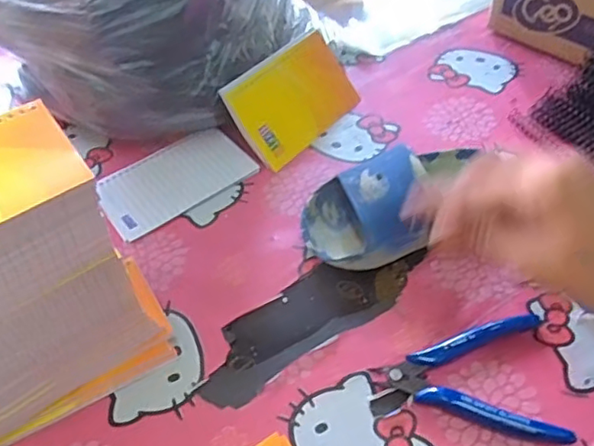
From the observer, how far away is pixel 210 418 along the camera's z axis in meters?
0.38

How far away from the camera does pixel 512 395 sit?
1.258ft

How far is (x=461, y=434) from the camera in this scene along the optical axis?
14.41 inches

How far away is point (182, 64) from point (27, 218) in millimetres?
247

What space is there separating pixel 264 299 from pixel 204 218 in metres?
0.10

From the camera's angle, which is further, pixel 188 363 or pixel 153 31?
pixel 153 31

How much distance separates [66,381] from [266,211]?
0.20 meters

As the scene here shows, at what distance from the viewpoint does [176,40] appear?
19.01 inches

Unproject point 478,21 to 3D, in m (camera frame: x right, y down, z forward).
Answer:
(0.203, -0.226, 0.664)

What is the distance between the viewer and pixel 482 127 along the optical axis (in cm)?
55.8

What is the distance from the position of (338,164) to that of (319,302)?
0.15m

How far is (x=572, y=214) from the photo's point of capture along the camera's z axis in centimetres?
27.8

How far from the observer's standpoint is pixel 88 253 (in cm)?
32.1

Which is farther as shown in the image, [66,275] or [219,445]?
[219,445]

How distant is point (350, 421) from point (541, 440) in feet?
0.38

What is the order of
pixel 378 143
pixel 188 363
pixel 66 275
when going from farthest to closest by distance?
pixel 378 143 > pixel 188 363 > pixel 66 275

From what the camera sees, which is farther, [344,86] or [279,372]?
[344,86]

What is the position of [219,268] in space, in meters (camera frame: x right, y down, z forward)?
(-0.060, 0.035, 0.462)

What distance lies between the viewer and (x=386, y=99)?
0.59m

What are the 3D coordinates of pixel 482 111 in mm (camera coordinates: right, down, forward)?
(179, -107, 571)

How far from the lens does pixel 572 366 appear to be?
0.39 metres

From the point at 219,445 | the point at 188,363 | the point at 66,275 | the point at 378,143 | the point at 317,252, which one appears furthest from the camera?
the point at 378,143

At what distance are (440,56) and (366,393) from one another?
39.6 centimetres
